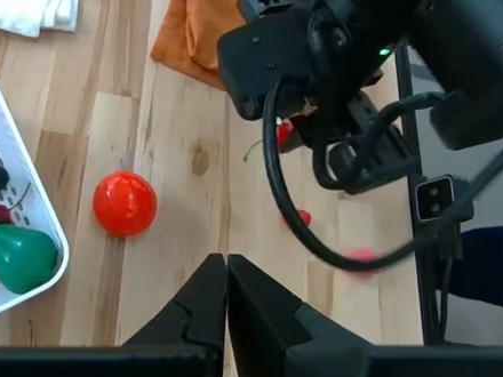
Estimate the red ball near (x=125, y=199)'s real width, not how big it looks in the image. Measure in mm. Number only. 52
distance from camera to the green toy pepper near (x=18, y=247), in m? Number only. 0.273
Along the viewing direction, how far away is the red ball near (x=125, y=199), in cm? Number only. 30.7
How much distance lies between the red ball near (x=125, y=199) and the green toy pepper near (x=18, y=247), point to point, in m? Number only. 0.088
